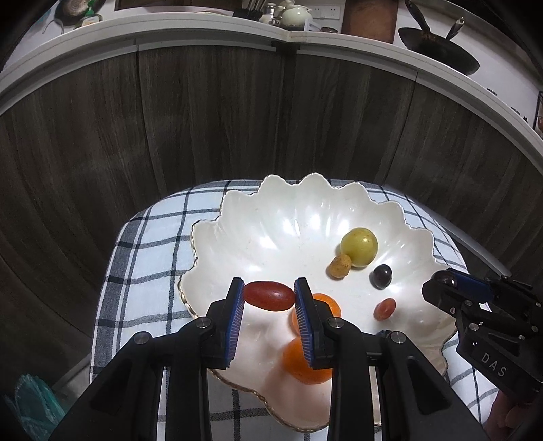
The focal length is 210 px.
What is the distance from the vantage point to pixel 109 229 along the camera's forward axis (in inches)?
13.49

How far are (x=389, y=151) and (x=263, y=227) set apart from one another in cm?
43.4

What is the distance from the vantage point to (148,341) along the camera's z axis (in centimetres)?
6.0

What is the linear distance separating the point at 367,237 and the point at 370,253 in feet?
0.061

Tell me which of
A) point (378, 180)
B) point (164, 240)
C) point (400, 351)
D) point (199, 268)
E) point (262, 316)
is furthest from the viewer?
point (378, 180)

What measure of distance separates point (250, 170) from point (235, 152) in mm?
105

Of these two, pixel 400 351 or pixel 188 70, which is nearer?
pixel 400 351

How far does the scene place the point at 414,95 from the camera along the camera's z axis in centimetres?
32.6

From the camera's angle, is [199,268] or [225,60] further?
[225,60]

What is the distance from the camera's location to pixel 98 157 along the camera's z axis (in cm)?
25.9

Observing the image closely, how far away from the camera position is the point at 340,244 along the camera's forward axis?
266mm

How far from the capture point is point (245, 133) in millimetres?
538

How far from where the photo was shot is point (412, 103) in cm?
34.1

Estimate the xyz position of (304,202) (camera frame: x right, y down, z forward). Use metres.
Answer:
(0.047, -0.037, 0.269)

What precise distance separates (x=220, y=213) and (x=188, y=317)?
112 mm

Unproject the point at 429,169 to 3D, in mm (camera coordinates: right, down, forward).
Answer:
(413, -158, 402)

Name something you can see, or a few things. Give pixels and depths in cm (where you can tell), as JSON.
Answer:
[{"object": "oblong red fruit", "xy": [269, 295], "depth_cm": 11.1}, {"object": "white scalloped bowl", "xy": [288, 217], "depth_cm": 26.5}, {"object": "wok", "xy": [437, 51]}, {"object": "small red fruit", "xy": [385, 308], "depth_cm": 18.7}]

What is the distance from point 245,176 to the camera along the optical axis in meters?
0.648
